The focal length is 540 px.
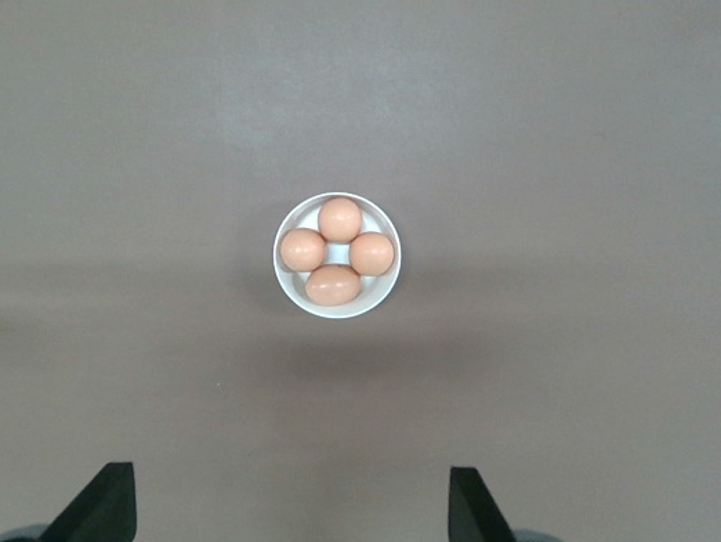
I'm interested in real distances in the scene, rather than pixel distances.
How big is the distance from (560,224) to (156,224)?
408 mm

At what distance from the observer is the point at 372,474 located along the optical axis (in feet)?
1.95

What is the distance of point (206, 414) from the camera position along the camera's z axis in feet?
1.89

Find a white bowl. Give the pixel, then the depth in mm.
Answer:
(387,281), 513 mm

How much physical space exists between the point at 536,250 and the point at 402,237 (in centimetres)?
13.6

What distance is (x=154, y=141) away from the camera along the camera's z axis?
52.3cm

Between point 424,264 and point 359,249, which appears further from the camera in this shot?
point 424,264

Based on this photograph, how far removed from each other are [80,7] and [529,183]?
1.529 ft

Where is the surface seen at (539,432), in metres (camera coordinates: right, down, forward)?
(0.194, 0.175, 0.587)

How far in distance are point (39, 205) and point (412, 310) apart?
15.76 inches

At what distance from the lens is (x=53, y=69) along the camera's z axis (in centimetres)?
50.9

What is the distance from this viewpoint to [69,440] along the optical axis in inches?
22.83

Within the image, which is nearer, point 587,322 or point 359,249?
point 359,249

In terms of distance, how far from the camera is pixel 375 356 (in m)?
0.57

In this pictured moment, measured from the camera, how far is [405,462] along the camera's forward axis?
591 millimetres

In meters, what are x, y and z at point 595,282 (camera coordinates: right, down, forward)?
(0.240, 0.012, 0.557)

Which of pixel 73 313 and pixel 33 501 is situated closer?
pixel 73 313

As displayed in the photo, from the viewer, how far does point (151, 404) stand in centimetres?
57.4
